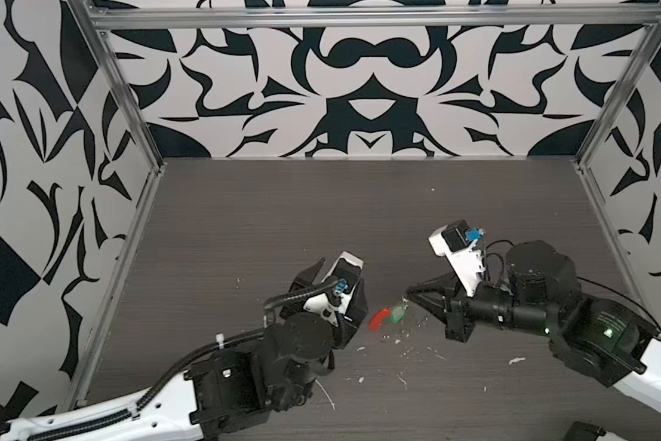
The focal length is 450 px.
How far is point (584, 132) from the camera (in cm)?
120.4
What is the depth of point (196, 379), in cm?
49.3
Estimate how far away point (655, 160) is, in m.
1.00
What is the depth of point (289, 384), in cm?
49.6
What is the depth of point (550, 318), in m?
0.50
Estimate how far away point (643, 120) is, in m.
1.04
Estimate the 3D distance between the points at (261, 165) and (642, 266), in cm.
98.0
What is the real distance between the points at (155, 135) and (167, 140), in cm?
3.2
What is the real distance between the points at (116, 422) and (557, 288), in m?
0.47
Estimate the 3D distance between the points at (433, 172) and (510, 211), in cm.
24.0
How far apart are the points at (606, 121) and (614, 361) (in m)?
0.87
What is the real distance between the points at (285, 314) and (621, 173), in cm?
93.1
